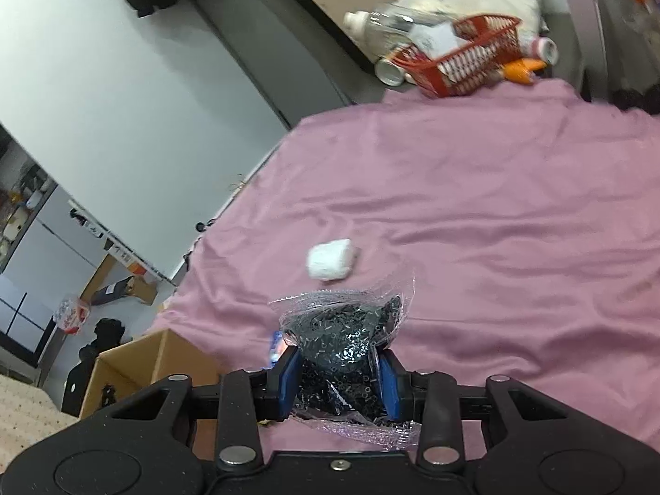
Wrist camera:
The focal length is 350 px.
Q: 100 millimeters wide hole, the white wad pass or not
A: yes
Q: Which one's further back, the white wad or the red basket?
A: the red basket
